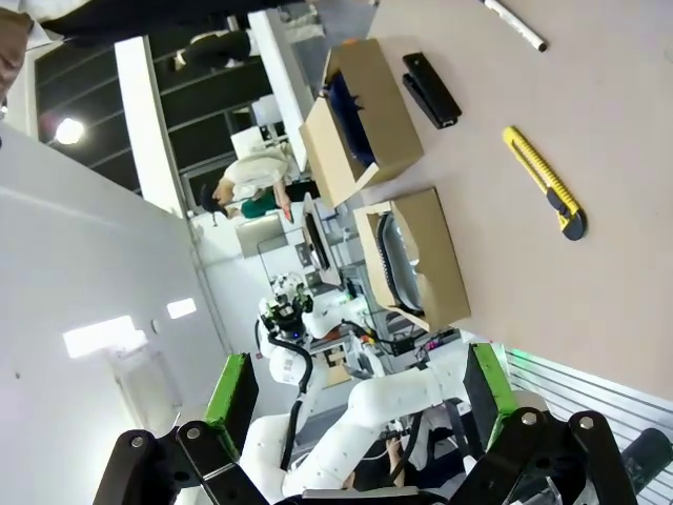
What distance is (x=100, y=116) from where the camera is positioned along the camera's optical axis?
206.53 inches

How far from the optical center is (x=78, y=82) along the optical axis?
494.1 cm

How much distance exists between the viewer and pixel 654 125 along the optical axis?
202 mm

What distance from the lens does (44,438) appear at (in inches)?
55.37

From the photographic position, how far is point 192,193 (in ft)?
20.23

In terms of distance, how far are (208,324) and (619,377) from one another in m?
5.74

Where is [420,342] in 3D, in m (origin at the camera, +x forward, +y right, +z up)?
(2.788, 0.624, -0.612)

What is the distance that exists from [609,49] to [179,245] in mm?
5876

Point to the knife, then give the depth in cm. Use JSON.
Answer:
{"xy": [544, 183], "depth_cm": 35.7}

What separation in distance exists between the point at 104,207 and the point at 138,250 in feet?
2.26

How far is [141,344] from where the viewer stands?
3052mm

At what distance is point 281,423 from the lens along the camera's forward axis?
0.99m

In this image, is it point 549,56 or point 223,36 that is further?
point 223,36

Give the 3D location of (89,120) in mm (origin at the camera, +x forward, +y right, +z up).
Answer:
(5179, -4140, 2352)

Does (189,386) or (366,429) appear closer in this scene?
(366,429)

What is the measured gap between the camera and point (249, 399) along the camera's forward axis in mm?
129

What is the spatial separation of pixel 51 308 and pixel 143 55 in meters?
5.67

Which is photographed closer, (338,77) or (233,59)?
(338,77)
